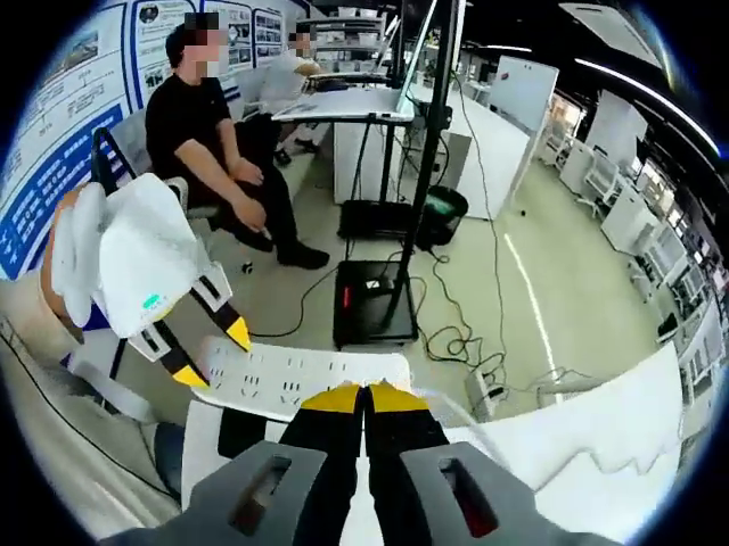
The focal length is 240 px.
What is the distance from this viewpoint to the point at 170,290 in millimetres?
83

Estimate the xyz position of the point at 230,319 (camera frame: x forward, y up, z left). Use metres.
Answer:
(0.186, -0.038, 0.117)

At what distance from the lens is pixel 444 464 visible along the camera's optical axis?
53 mm

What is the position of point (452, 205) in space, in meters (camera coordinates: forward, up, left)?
(1.325, 0.426, -0.535)

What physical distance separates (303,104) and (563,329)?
1.673 meters

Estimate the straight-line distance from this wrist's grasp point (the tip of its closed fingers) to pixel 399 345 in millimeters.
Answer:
941

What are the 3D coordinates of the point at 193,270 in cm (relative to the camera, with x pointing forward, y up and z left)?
(9.6, 0.3, 8.4)

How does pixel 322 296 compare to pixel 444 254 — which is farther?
pixel 444 254

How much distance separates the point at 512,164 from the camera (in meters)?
1.234

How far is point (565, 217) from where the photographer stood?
1.865 m

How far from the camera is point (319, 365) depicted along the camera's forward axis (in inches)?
8.62

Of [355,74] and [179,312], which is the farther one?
[179,312]

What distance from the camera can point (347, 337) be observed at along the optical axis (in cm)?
98.7

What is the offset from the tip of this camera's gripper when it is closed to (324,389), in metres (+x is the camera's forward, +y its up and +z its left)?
(0.075, -0.050, 0.048)

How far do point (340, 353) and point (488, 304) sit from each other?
1171 millimetres

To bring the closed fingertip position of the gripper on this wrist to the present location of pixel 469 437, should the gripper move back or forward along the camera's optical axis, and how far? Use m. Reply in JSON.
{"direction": "forward", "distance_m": 0.056}

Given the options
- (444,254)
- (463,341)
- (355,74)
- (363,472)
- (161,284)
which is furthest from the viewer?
(444,254)

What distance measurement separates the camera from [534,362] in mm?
953

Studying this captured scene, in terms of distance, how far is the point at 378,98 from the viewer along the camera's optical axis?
43.2cm

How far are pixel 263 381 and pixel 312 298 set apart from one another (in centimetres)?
97.7

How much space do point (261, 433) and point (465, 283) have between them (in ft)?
4.152

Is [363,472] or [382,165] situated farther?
[382,165]

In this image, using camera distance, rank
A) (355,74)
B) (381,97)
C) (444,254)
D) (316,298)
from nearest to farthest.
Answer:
(381,97)
(355,74)
(316,298)
(444,254)

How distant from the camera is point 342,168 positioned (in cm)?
146.3

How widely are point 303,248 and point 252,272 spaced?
0.339 meters

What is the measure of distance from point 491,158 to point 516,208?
82.0 cm

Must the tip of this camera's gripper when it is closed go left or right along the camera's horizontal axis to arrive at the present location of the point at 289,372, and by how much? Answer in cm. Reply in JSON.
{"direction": "left", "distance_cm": 8.2}
